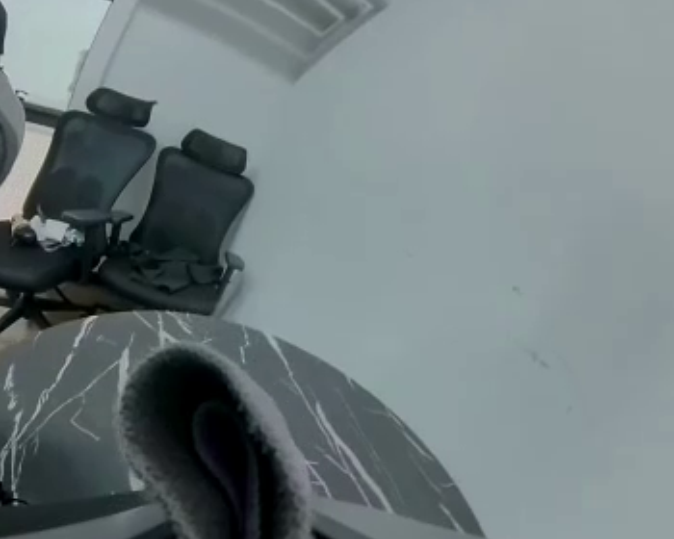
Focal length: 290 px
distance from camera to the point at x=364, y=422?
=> 19.4 inches.
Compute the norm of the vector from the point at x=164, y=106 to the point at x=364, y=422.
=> 66.0 inches.
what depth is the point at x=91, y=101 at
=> 39.0 inches.
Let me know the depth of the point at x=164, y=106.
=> 51.9 inches.
